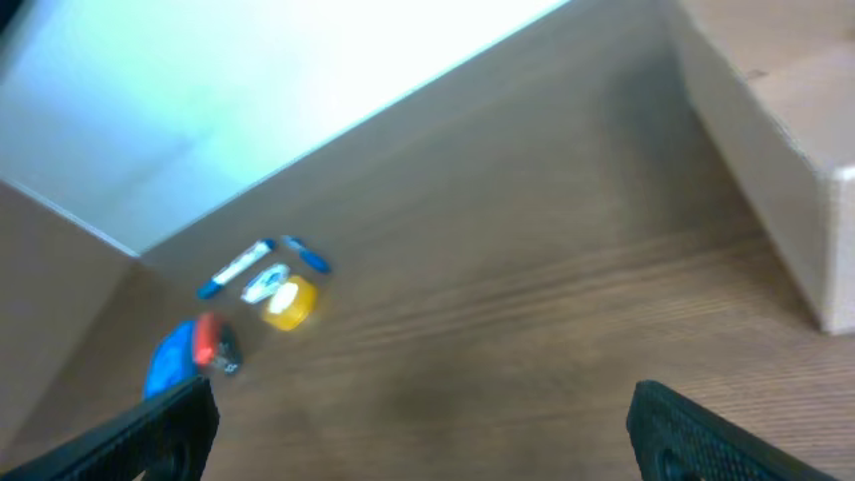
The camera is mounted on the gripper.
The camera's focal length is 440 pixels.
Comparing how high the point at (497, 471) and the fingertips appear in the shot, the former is lower.
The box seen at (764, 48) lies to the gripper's right.
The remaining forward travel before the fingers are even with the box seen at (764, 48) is 23.5 centimeters.
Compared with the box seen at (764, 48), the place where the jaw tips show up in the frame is lower.
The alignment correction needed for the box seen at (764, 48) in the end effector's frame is 22.0 centimeters to the right and 6.8 centimeters up.
